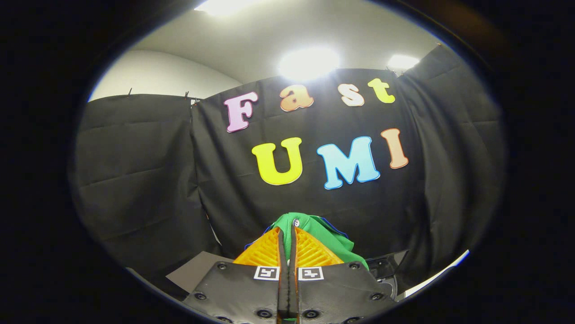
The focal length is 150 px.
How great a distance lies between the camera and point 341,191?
0.86 metres

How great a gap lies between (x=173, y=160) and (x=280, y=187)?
0.77m

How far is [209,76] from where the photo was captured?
1.47 metres

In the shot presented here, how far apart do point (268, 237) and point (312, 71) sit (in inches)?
48.95

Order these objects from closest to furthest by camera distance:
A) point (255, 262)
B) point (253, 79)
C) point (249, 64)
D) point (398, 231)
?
point (255, 262), point (398, 231), point (249, 64), point (253, 79)

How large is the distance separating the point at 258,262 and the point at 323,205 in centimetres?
85.8

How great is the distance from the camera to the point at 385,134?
2.684 feet

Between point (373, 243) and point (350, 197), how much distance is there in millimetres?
473

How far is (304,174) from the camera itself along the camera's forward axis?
0.91m

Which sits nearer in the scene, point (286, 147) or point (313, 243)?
point (313, 243)

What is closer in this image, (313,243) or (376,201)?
(313,243)

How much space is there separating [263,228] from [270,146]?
0.64 m

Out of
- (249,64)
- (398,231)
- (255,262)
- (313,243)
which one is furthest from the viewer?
(249,64)

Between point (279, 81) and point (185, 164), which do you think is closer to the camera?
point (185, 164)

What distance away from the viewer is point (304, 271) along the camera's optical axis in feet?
0.20

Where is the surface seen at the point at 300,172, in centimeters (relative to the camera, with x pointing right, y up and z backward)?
(6.3, -3.0, -91.5)

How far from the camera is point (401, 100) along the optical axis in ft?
2.56

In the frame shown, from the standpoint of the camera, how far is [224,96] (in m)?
0.96

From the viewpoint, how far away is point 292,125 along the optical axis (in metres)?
0.93

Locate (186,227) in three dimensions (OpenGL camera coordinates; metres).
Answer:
(-0.702, -0.458, -0.722)

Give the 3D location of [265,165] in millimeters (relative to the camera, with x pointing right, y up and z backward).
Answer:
(-160, 22, -935)

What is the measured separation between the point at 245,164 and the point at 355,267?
37.25 inches

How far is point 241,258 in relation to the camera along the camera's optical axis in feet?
0.26
